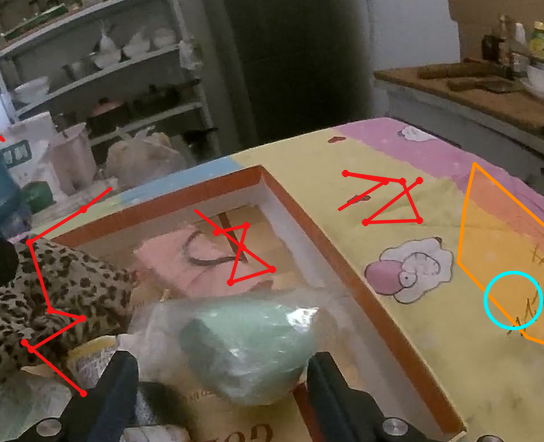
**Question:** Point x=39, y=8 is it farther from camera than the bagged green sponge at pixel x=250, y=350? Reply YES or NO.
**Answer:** YES.

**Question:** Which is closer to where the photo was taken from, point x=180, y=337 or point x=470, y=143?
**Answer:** point x=180, y=337

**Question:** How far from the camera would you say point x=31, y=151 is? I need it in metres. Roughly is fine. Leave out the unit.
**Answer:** 1.02

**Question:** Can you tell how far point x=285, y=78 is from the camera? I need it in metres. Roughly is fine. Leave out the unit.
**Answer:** 1.71

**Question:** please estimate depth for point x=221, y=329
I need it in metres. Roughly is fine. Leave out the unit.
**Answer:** 0.11

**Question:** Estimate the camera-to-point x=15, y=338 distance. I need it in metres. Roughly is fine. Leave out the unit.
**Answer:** 0.11

